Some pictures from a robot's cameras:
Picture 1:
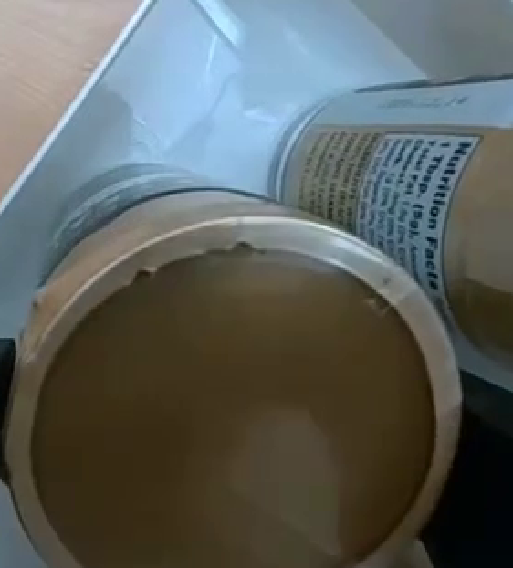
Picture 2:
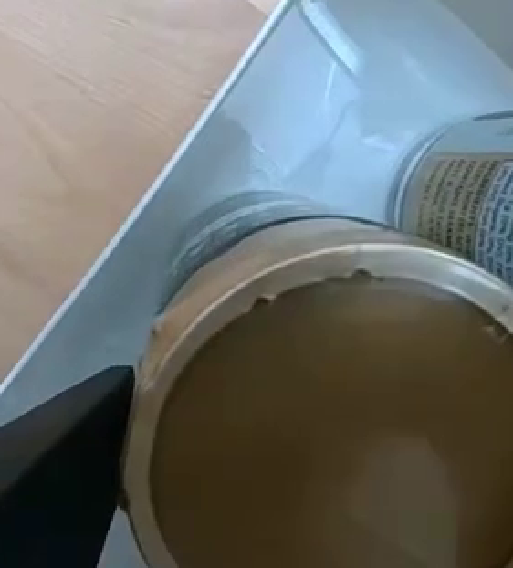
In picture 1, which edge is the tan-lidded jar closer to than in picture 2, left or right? left
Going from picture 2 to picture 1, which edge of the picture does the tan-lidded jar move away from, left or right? right
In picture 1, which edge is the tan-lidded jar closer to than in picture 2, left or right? left
